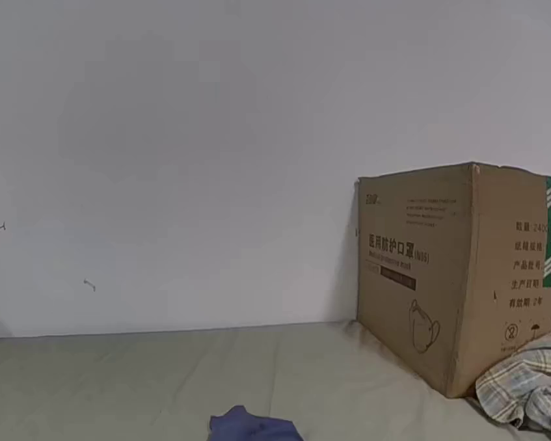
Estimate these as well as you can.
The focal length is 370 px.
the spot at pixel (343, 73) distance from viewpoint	121.0 cm
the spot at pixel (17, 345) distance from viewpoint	95.1 cm
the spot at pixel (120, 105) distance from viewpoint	110.4 cm
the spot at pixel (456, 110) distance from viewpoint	128.3 cm
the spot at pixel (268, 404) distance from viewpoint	66.5 cm
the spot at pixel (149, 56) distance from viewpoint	111.0 cm
